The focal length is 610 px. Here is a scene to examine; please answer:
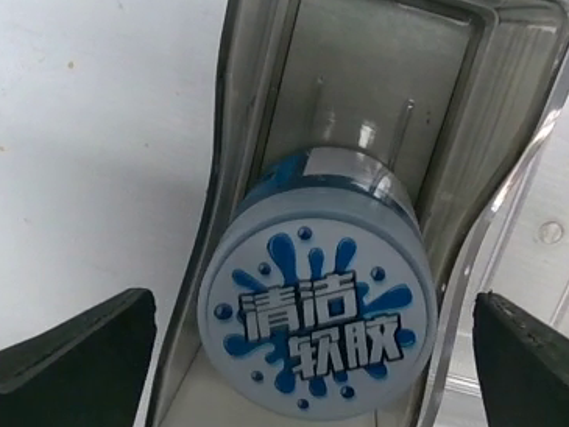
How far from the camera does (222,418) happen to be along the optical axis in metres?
0.204

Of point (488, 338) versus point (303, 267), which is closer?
point (488, 338)

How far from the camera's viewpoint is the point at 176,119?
223mm

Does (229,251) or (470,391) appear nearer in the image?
(229,251)

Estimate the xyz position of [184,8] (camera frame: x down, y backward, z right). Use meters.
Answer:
(-0.069, -0.210, -0.033)

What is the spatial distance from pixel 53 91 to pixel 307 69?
0.299ft

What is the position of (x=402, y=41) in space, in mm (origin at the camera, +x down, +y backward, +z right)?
(-57, -204, 40)

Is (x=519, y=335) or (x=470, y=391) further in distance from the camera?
(x=470, y=391)

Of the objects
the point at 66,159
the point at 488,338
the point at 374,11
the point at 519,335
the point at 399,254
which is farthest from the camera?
the point at 66,159

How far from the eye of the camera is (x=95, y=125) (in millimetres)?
228

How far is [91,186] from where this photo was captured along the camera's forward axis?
9.27 inches

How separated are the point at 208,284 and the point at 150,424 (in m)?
0.057

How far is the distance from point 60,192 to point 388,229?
139mm

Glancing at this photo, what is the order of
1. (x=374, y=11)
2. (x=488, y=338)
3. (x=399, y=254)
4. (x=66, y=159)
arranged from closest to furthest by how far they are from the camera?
(x=488, y=338) → (x=399, y=254) → (x=374, y=11) → (x=66, y=159)

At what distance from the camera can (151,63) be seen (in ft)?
0.715

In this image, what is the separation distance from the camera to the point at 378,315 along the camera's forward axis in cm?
15.8

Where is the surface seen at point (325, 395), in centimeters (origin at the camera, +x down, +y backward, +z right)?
(5.0, -16.8, 1.1)

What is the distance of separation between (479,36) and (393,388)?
11.8 centimetres

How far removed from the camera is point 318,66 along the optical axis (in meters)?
0.210

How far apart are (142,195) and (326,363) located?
0.106m

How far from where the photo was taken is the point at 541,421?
0.095 meters

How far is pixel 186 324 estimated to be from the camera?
0.187m
